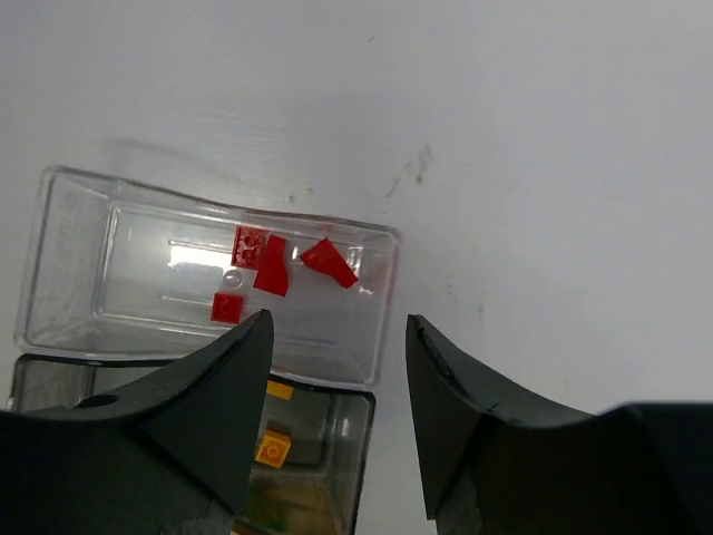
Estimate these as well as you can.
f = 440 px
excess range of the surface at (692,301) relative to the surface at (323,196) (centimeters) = 5.4
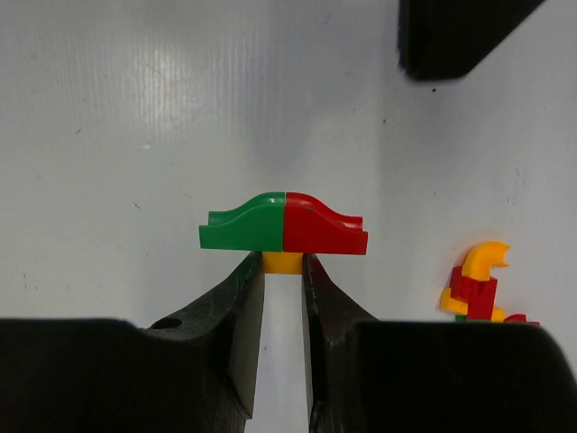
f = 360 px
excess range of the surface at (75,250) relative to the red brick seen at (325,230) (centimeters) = 10.4
